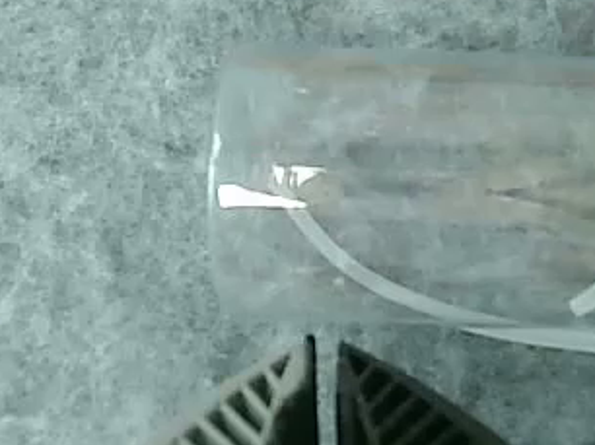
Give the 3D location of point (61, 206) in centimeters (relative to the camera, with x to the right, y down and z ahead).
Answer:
(-4.5, -0.3, 17.8)

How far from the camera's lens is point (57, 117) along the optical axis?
0.597 ft

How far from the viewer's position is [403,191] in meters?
0.152

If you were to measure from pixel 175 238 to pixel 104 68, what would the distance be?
0.126 feet

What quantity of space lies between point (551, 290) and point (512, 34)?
0.050 metres

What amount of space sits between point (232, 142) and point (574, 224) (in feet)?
0.208

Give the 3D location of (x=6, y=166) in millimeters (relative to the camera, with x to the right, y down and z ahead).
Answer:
(-57, -11, 183)

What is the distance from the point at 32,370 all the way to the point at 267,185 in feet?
0.189

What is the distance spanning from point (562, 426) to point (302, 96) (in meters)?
0.075

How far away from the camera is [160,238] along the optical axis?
0.171m

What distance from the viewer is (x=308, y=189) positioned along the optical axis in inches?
6.15

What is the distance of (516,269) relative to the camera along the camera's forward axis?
14.6cm

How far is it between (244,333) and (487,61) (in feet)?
0.220

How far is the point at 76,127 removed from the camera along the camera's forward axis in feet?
0.592

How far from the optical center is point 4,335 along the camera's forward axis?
0.175m

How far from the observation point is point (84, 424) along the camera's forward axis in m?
0.167

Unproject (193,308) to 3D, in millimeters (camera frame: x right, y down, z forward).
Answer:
(-19, 16, 167)

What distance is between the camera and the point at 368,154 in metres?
0.154
